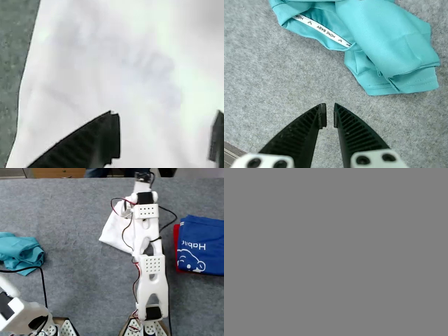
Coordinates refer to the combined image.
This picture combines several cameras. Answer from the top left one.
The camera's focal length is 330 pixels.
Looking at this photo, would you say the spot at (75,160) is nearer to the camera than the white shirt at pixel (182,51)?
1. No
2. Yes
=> 2. Yes
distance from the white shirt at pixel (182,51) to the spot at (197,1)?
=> 2.9 centimeters
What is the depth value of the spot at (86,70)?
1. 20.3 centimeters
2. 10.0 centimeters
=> 1. 20.3 centimeters
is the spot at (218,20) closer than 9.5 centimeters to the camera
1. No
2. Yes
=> 1. No
